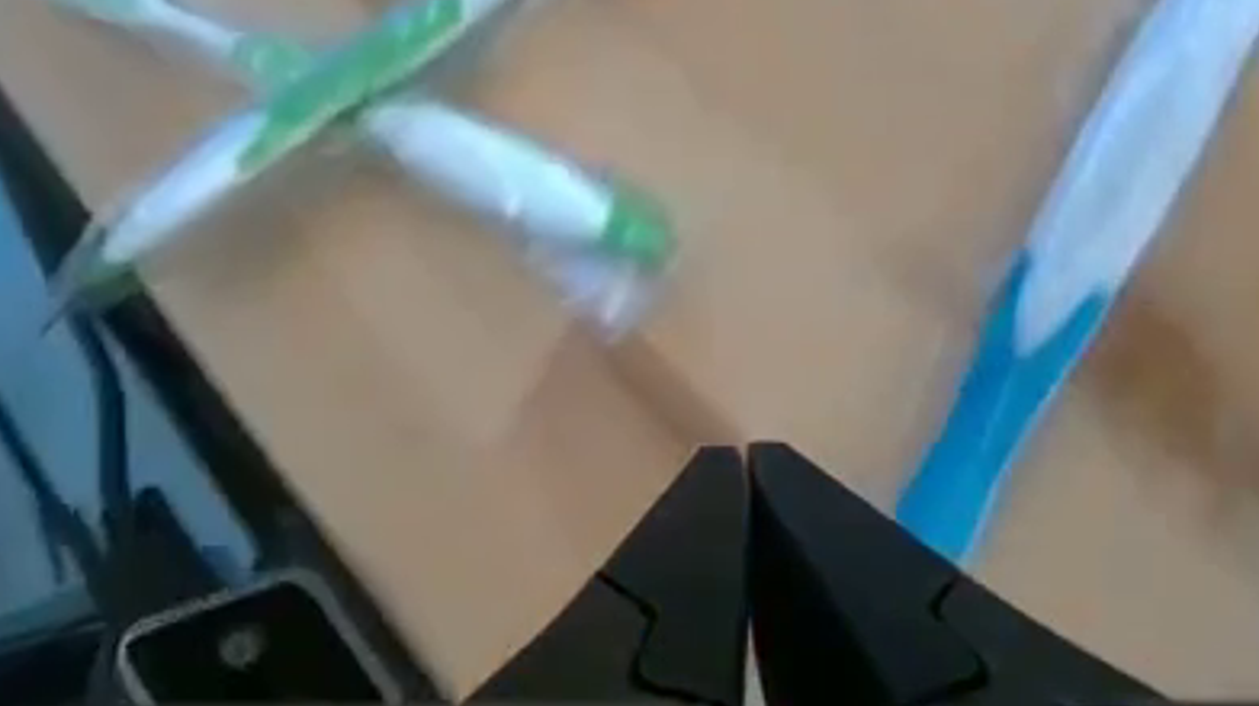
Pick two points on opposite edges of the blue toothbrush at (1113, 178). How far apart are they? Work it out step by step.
Real span ≈ 1.4 cm
Edges: (1068, 154), (1169, 210)
Span in the image = √((1169 - 1068)² + (210 - 154)²) = 115 px
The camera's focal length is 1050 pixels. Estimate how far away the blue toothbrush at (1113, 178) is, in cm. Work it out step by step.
Depth = focal length · real span / span in the image = 1050 · 1.4 / 115 = 12.8 cm
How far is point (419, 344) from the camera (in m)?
0.21
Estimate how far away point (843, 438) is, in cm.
16.3
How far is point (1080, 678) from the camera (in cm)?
5.9
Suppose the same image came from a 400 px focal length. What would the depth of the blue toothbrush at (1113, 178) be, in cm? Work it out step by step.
Depth = focal length · real span / span in the image = 400 · 1.4 / 115 = 4.9 cm
